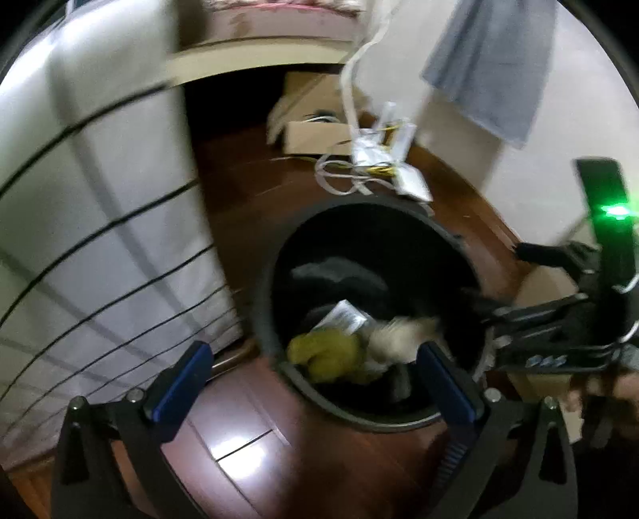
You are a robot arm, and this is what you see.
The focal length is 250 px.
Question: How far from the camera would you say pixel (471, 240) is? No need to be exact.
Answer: 24 inches

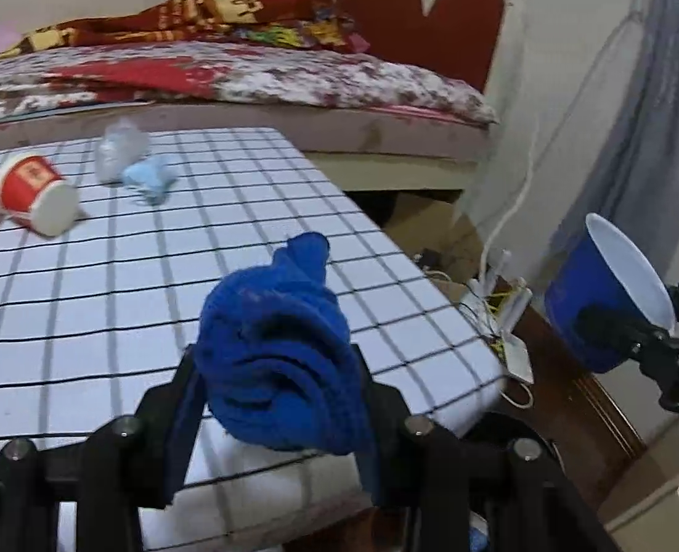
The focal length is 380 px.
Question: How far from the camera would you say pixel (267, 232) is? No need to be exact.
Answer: 14 inches

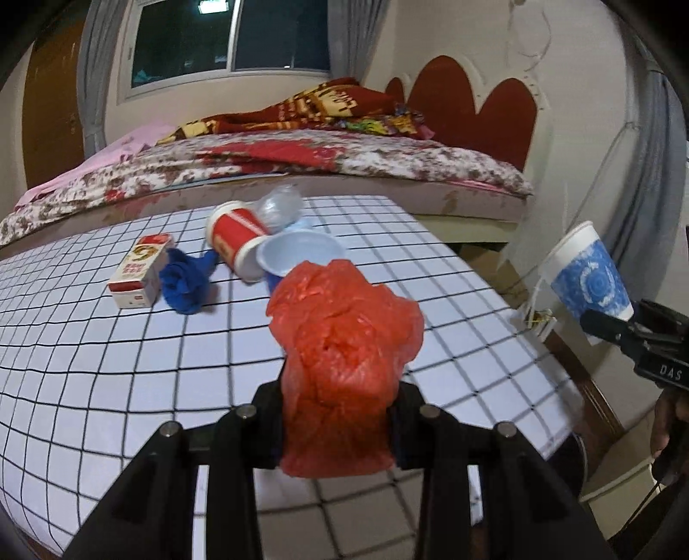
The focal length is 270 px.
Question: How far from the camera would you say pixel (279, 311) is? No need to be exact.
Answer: 4 inches

